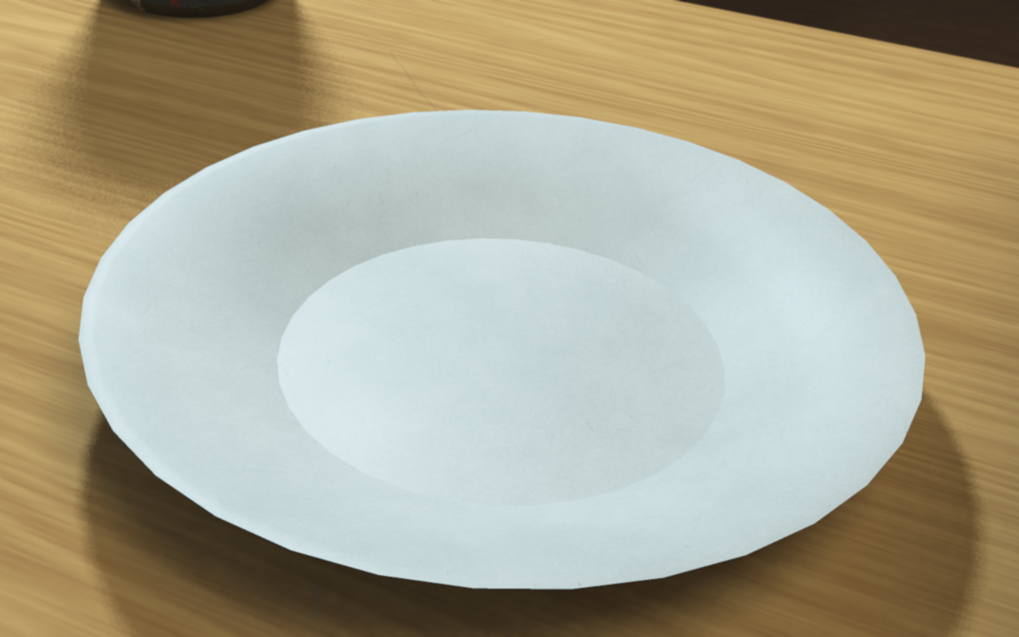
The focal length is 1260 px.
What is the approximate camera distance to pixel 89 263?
29.1 centimetres

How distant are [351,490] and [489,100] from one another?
18.3 cm

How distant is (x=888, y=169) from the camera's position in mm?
350

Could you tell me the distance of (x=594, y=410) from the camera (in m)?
0.249

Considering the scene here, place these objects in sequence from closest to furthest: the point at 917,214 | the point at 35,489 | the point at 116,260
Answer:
the point at 35,489
the point at 116,260
the point at 917,214

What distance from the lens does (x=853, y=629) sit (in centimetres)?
21.0

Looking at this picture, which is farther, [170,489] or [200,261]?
[200,261]

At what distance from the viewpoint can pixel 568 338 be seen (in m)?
0.269

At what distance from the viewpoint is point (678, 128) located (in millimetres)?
366

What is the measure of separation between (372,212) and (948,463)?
140 mm

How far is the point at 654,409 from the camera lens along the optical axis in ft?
0.820

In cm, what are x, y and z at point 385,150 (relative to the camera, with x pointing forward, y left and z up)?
(30.9, 3.0, 4.1)

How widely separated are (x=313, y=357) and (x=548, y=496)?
0.202ft

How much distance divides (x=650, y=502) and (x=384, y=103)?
18.7 centimetres

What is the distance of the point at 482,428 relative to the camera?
243mm

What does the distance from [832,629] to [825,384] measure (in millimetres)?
52

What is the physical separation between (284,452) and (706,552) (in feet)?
0.260

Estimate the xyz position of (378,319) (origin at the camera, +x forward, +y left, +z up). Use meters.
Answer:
(0.271, 0.028, 0.000)

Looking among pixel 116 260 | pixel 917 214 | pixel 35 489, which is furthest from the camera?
pixel 917 214

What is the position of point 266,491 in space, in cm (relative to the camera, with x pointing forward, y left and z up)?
(20.8, 4.0, -2.9)

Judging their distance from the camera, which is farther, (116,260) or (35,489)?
(116,260)

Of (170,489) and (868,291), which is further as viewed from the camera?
(868,291)

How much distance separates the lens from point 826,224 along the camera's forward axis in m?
0.282
